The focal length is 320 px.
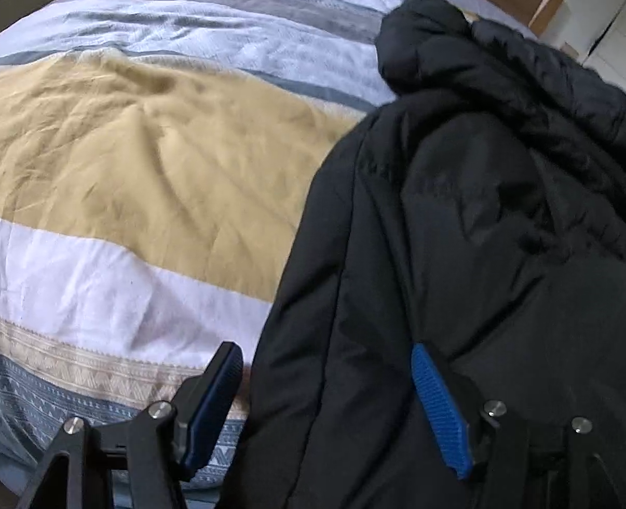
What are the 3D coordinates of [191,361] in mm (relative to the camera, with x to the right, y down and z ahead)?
(-53, 46, 126)

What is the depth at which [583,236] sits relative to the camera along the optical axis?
0.169 metres

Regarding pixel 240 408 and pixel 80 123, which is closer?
pixel 240 408

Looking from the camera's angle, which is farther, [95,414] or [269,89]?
[269,89]

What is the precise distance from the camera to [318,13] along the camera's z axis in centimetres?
38.7

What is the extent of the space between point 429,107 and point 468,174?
64 millimetres

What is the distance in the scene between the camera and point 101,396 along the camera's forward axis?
0.344ft

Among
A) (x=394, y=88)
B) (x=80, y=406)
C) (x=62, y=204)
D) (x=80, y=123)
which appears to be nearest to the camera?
(x=80, y=406)

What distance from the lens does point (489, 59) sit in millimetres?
215

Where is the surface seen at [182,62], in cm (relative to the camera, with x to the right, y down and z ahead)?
(-11.5, -16.6, 22.4)

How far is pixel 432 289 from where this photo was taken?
139mm

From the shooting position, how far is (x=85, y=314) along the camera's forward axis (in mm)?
118

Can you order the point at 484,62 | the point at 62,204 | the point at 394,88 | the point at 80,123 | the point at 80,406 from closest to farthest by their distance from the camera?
the point at 80,406 < the point at 62,204 < the point at 80,123 < the point at 484,62 < the point at 394,88

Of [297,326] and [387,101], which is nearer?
[297,326]

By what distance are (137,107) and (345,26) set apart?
0.340 m

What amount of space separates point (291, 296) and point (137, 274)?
7.6 centimetres

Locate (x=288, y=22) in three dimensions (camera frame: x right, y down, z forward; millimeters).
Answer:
(-36, -302, 335)

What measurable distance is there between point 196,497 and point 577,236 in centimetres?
27.3

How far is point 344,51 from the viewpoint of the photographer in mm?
316

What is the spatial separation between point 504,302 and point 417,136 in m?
0.112

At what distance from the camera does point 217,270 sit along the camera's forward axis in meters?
0.150

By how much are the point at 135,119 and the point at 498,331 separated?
0.256 meters

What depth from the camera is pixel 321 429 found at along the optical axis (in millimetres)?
107
